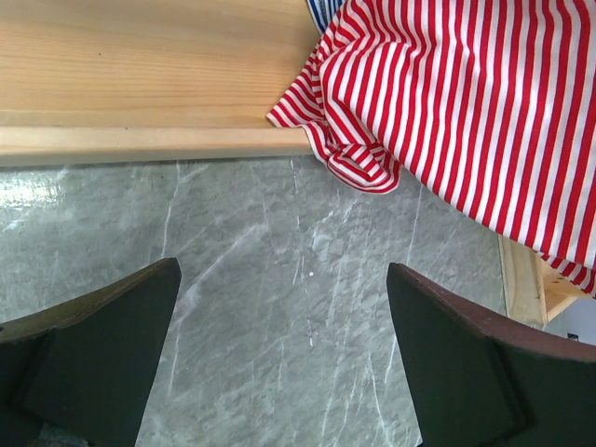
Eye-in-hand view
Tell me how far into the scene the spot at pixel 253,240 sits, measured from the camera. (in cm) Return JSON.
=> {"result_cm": 33.4}
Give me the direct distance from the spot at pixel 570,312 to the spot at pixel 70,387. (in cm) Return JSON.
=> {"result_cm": 88.6}
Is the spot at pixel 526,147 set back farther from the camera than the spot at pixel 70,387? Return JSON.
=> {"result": true}
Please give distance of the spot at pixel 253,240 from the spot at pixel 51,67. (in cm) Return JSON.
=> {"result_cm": 19.7}
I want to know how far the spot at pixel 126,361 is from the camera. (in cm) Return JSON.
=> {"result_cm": 10.4}
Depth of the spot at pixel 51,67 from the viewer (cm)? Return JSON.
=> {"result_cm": 24.3}
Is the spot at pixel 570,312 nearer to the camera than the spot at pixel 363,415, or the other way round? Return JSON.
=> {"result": "spot at pixel 363,415"}
